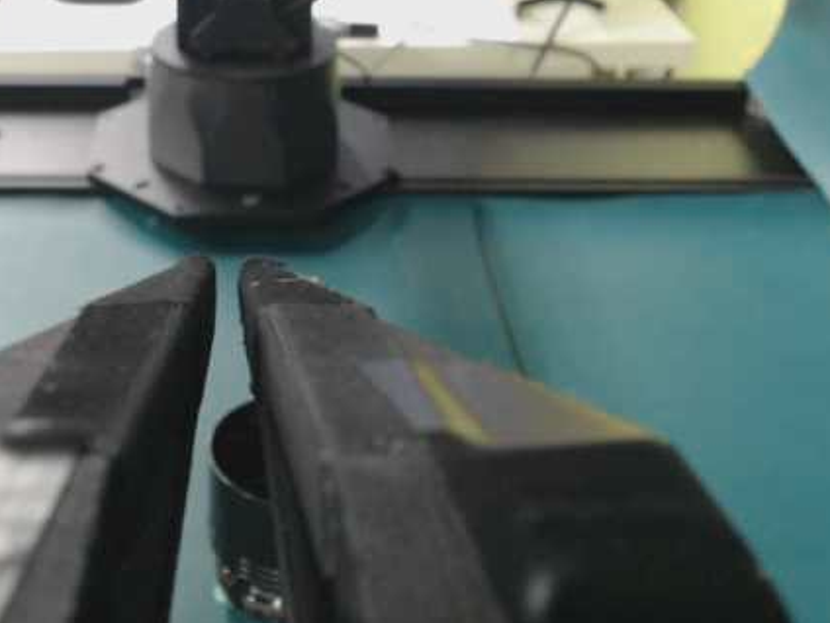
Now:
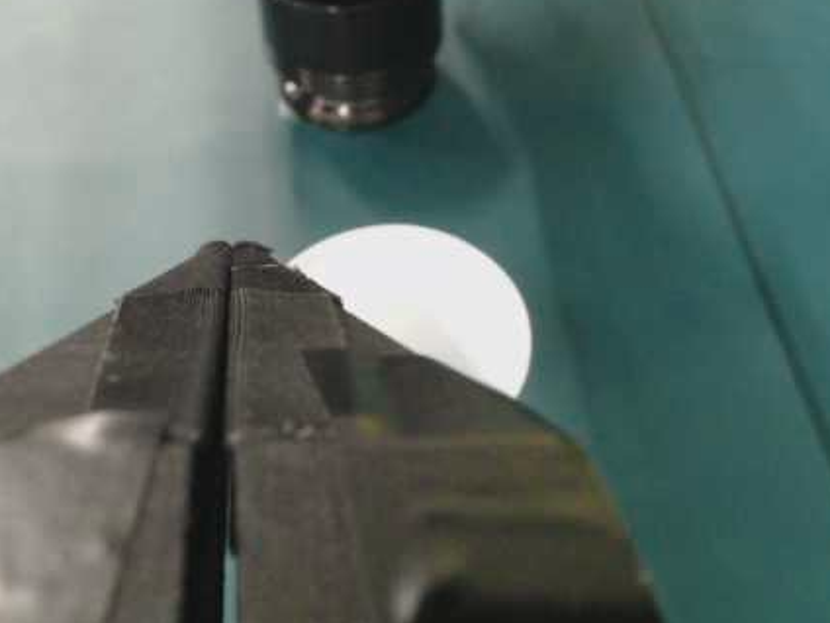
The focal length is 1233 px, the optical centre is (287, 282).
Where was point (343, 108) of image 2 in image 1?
[277, 601]
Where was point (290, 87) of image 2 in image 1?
[226, 571]
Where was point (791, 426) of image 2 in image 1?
out of view
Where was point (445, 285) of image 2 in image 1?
out of view
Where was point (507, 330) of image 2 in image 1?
out of view
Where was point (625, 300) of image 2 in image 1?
out of view
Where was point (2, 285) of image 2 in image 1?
out of view
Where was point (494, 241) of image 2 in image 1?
out of view
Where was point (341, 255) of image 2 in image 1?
out of view
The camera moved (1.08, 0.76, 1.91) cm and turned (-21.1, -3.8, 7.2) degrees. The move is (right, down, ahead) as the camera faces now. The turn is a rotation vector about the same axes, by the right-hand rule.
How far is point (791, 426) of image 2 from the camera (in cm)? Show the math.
Same point in image 1: out of view, so can't triangulate
Depth: about 37.9 cm
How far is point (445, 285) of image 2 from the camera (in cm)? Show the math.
Same point in image 1: out of view, so can't triangulate
Depth: about 35.7 cm
